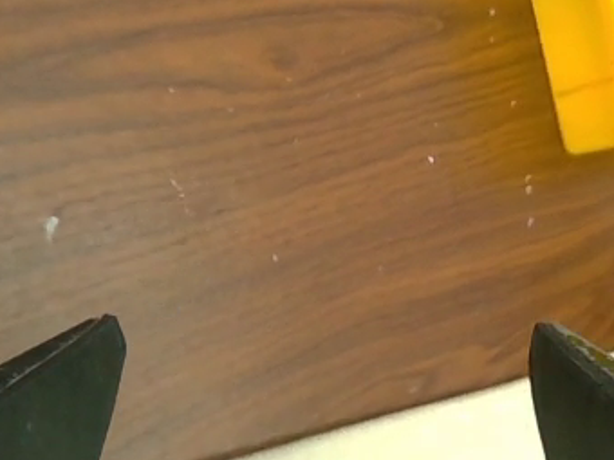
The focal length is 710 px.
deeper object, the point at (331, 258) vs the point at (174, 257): the point at (331, 258)
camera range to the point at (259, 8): 29.3 centimeters
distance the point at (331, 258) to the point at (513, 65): 18.7 centimeters
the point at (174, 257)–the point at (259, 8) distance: 11.2 centimeters
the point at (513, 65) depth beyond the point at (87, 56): 15.9 centimeters
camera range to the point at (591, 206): 43.7 centimeters
